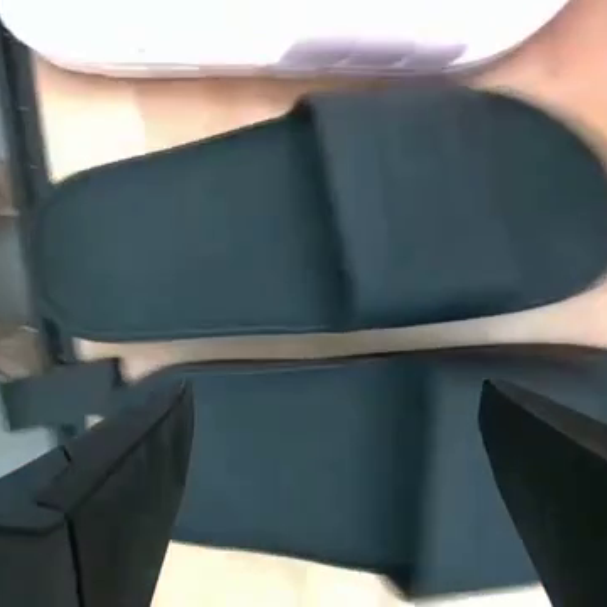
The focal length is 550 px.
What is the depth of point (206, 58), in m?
0.215
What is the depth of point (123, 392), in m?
0.223
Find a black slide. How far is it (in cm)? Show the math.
Location: (402, 208)
Edges: (313, 95), (330, 331)
Span in pixels = sqrt((330 - 313)^2 + (331 - 95)^2) = 237 px
Real span: about 9.0 cm
Depth = focal length * real span / span in pixels = 550 * 9.0 / 237 = 20.9 cm
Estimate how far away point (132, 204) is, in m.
0.219
